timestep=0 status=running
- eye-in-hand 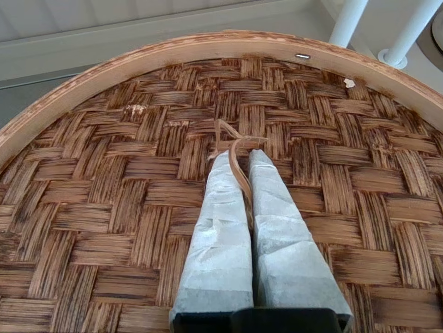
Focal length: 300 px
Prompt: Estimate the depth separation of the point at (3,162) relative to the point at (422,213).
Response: 0.023 m.

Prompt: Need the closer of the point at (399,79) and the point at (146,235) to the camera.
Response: The point at (146,235).

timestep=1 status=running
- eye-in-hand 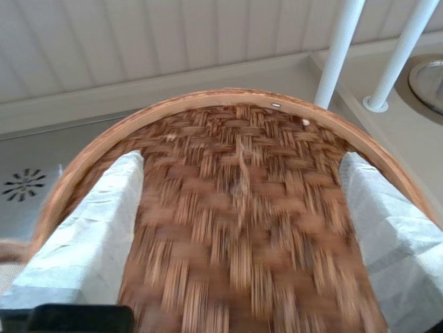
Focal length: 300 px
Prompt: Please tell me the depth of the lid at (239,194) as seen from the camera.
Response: 0.207 m.

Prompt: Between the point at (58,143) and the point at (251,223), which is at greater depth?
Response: The point at (58,143).

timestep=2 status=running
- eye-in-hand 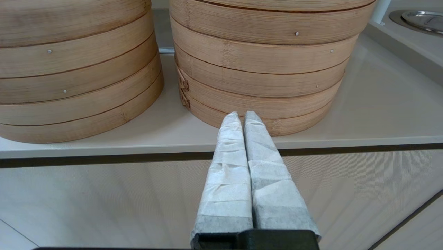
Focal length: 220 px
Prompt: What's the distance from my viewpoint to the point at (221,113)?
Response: 0.319 m.

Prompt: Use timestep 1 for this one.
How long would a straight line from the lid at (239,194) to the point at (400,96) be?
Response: 0.657 m.

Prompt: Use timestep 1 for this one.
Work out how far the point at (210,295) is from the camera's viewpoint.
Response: 0.162 m.

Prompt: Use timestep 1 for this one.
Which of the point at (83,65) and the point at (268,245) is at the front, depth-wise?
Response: The point at (268,245).

